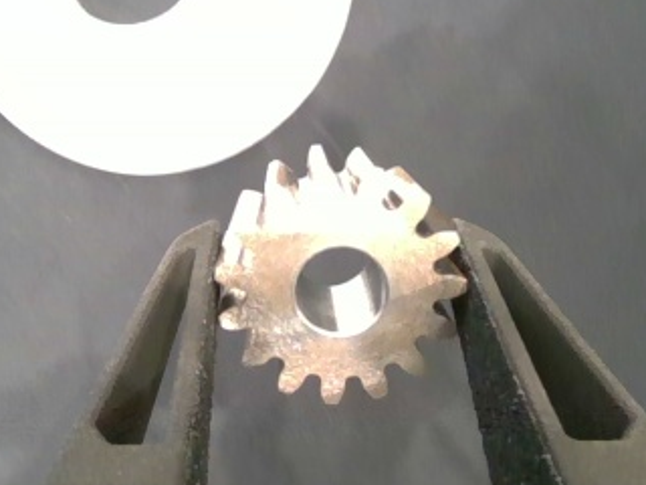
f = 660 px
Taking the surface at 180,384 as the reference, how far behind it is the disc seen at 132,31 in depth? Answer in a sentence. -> The offset in depth of the disc seen at 132,31 relative to the surface at 180,384 is 136 millimeters.
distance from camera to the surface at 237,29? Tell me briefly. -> The depth of the surface at 237,29 is 218 millimeters.
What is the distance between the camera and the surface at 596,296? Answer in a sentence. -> In this image, the depth of the surface at 596,296 is roughly 239 millimeters.
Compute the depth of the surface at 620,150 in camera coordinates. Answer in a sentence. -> Measured from the camera, the surface at 620,150 is 231 millimeters away.
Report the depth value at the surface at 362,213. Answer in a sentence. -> The distance between the lens and the surface at 362,213 is 106 millimeters.
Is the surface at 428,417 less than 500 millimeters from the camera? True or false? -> true
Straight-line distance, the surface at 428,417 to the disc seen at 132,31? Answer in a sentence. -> From the surface at 428,417 to the disc seen at 132,31 it is 172 millimeters.
